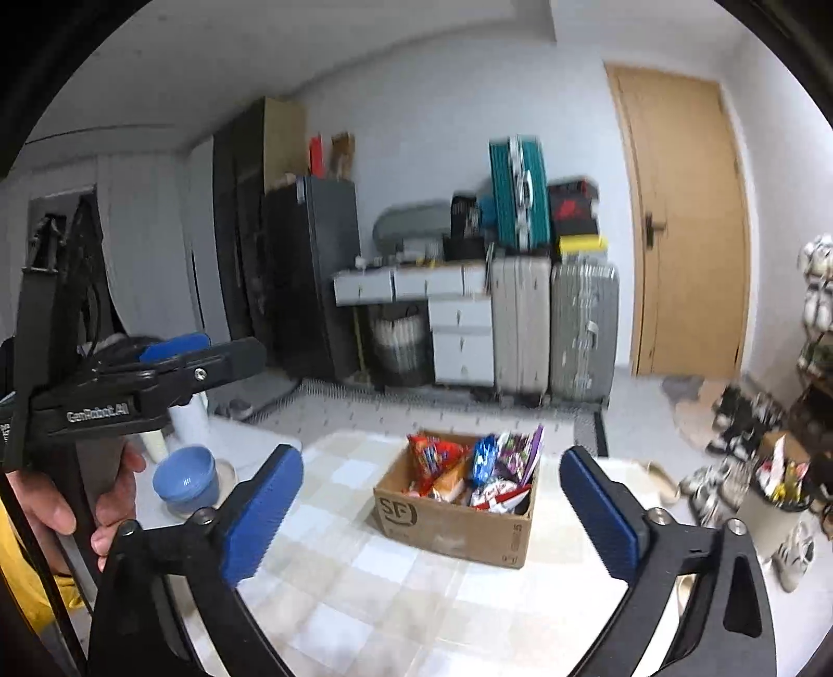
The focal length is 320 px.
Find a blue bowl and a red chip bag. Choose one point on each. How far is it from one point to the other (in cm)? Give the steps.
Blue bowl: pixel (186, 483), depth ≈ 54.8 cm
Red chip bag: pixel (432, 454), depth ≈ 47.0 cm
Offset across the image ≈ 59.5 cm
Depth offset = 54.8 - 47.0 = 7.8 cm
Total distance = sqrt(offset across the image^2 + depth offset^2) = sqrt(59.5^2 + 7.8^2) = 60.0 cm
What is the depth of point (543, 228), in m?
1.677
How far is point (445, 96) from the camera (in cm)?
185.8
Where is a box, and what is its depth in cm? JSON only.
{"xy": [461, 532], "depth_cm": 37.7}
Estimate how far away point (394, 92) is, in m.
1.952
